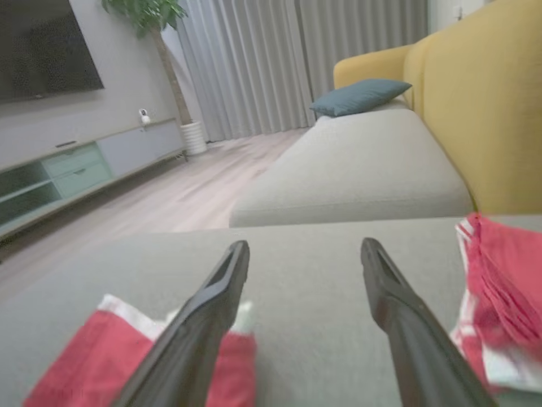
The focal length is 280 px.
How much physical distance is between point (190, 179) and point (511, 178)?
2.380m

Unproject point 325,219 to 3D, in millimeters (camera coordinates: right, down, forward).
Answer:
(119, 34, 598)

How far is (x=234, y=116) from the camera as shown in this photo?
4.114 meters

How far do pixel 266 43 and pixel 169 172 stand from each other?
1.997 m

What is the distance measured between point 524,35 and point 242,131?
3953mm

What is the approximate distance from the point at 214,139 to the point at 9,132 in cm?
248.4

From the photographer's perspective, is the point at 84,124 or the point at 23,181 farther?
the point at 84,124

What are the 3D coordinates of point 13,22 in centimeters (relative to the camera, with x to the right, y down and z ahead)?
(-183.5, -128.6, 215.3)

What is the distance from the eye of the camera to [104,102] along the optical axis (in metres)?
2.871

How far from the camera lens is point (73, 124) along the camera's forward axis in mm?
2572

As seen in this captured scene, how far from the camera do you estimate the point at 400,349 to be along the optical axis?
66mm

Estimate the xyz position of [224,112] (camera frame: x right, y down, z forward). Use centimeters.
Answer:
(-63.7, -127.2, 413.3)

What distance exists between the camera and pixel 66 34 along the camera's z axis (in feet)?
8.235

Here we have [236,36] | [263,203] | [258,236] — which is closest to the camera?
[258,236]

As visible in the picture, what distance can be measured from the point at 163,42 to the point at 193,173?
1.785 m

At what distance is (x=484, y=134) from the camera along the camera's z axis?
49.1 centimetres

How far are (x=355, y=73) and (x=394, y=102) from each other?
1.078 metres

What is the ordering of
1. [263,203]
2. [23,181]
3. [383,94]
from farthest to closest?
[23,181] → [383,94] → [263,203]

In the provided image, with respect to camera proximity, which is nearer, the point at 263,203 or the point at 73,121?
the point at 263,203

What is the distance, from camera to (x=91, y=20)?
2.809 m

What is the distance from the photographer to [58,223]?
2.230m

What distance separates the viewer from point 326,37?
3348 mm

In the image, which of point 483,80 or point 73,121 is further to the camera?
point 73,121
